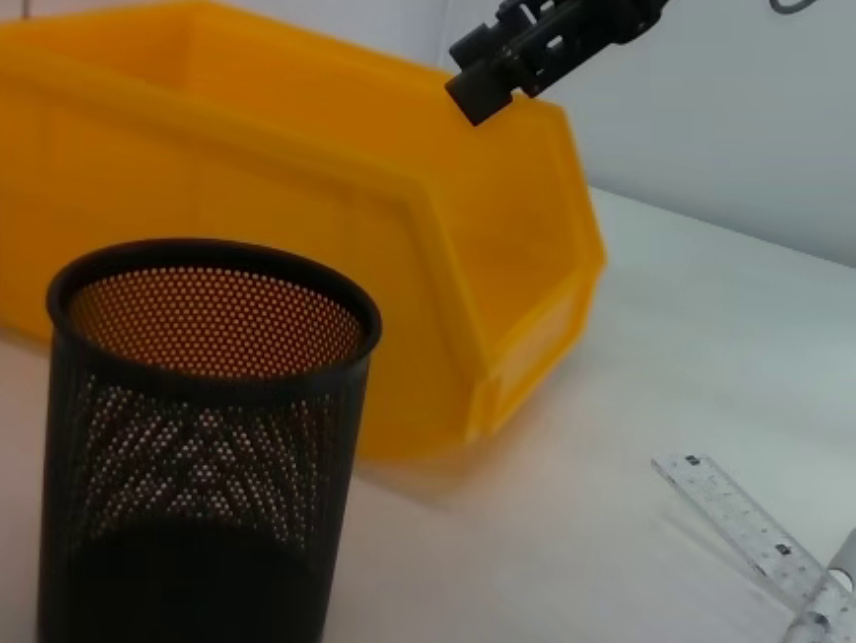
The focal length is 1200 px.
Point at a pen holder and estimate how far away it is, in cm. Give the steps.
Position in the image: (217, 484)
Edge pixels: (45, 466), (348, 478)
Size in the image = √((348 − 45)² + (478 − 466)²) = 303 px
True size ≈ 7.5 cm
Depth = focal length × true size / size in the image = 1200 × 7.5 / 303 = 29.7 cm
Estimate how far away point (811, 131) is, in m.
0.791
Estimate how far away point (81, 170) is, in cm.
43.7
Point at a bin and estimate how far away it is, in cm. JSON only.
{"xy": [182, 117], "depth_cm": 41.1}
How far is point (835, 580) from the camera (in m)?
0.426
